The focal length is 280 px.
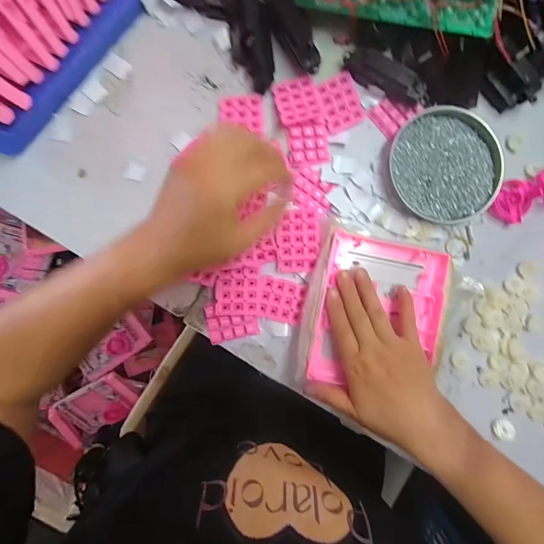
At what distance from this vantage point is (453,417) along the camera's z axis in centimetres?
25.1

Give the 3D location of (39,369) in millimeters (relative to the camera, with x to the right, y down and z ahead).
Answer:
(-184, 77, 244)

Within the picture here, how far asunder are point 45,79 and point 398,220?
1.414 feet

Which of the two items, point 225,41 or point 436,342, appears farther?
point 225,41

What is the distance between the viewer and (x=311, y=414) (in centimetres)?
42.4

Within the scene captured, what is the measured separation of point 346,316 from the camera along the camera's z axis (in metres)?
0.296

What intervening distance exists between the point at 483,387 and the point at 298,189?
336 mm

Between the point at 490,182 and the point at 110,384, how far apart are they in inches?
33.08

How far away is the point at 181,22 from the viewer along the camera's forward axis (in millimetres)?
340

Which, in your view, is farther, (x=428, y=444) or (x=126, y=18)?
(x=126, y=18)

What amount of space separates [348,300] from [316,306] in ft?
0.119

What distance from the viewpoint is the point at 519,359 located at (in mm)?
336

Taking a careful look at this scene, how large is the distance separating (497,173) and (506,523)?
35.2cm

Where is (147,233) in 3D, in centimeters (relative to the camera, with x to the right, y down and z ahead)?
(-9.1, -2.9, 21.8)

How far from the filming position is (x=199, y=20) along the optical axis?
338 mm

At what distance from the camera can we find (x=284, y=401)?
43.1 centimetres

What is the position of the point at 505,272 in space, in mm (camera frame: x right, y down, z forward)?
(300, 0, 340)

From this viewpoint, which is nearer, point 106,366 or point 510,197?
point 510,197

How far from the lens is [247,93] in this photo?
0.332 meters

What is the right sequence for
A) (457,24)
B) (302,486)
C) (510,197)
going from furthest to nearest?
(510,197) → (457,24) → (302,486)

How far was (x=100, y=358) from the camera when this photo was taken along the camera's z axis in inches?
27.44

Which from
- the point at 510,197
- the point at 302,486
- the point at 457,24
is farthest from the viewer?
the point at 510,197

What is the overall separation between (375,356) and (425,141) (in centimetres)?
26.5
